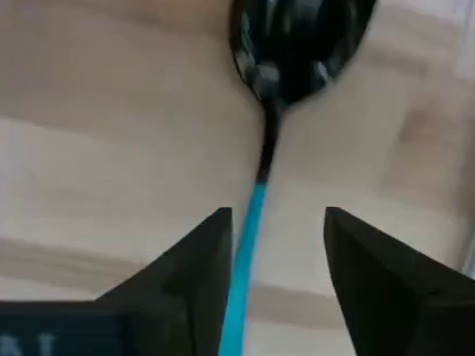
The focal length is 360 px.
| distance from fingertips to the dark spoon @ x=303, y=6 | 6 centimetres |
